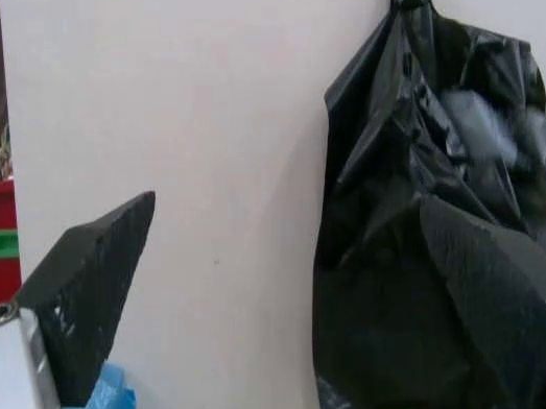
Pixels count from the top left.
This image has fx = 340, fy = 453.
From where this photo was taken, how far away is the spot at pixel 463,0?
0.511 m.
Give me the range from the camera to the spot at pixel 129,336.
0.484 m.
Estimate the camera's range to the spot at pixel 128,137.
0.462 m.
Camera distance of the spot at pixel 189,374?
0.500 m.
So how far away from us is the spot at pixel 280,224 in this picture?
0.502 m.
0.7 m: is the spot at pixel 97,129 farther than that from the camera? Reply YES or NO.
NO.
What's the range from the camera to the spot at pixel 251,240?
0.498 m.
